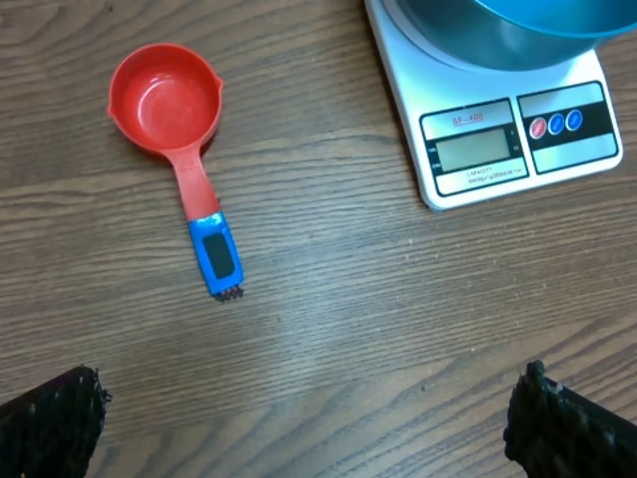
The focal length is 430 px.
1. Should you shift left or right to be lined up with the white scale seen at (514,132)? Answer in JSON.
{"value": "right"}
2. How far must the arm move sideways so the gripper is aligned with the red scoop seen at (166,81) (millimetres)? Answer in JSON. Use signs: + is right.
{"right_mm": -93}
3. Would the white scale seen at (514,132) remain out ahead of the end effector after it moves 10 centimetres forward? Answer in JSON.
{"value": true}
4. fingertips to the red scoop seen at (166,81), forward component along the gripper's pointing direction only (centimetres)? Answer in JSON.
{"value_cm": 21.8}
